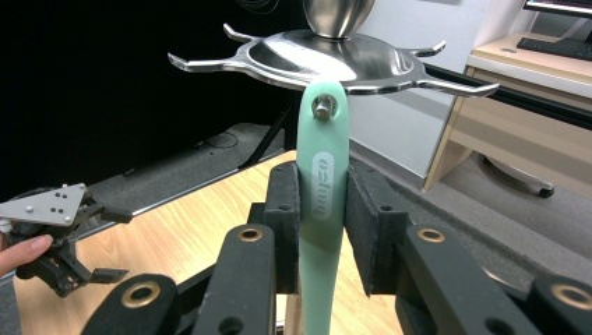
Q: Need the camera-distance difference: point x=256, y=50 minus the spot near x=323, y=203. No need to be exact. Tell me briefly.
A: 3 cm.
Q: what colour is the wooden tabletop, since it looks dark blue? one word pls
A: Tan
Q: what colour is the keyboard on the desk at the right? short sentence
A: The keyboard is black.
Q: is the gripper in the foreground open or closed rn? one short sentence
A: It's closed on the handle between its fingers.
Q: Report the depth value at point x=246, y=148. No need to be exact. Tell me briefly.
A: Around 192 cm.
